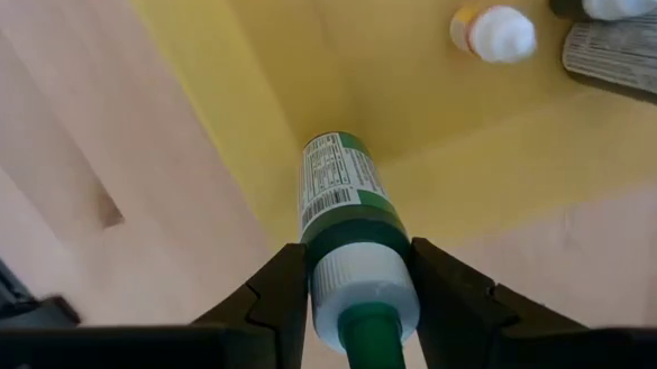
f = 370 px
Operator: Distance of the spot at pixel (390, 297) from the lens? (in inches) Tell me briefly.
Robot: About 3.2 inches from the camera.
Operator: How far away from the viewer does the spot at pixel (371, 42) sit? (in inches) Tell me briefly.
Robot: 6.2 inches or so.
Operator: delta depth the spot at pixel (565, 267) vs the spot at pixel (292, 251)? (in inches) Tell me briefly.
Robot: About 4.7 inches further away.
